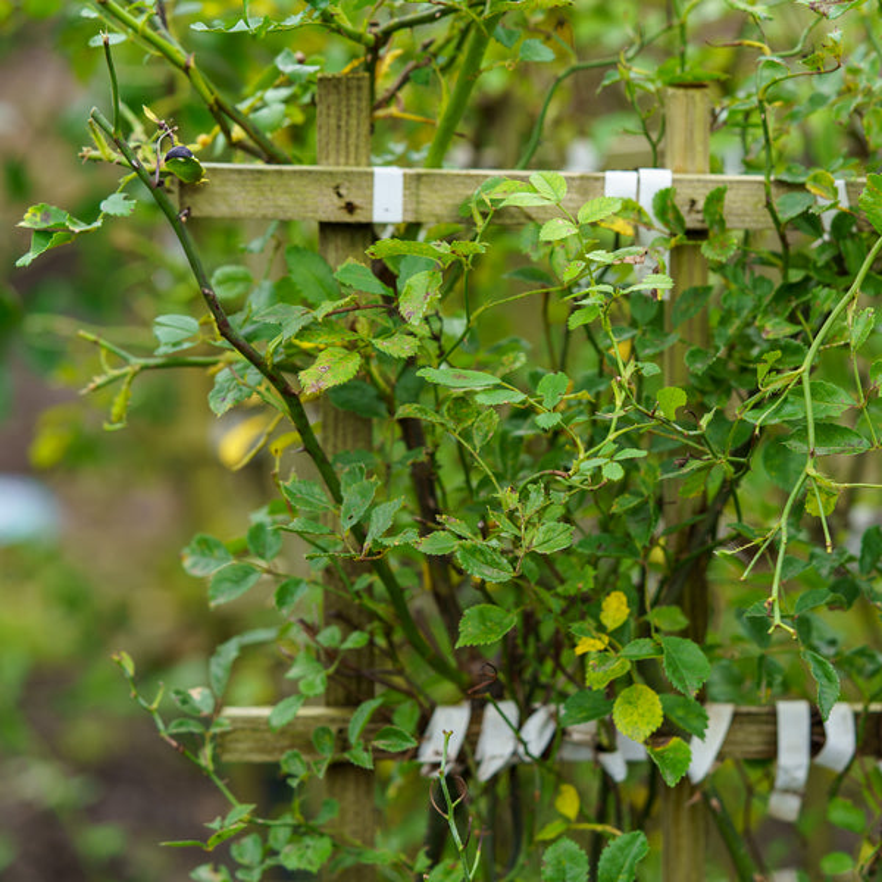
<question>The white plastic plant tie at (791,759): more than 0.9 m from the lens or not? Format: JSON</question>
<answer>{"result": true}</answer>
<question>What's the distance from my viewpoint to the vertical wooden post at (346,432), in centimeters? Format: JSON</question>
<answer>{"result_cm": 111.2}</answer>
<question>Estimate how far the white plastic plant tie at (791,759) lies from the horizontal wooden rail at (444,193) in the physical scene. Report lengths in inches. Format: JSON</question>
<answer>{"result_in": 19.3}</answer>
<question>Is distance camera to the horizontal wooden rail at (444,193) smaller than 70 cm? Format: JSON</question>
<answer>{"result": false}</answer>
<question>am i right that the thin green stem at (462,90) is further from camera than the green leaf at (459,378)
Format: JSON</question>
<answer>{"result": true}</answer>
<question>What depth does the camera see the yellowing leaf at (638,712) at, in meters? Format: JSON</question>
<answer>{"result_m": 0.983}</answer>
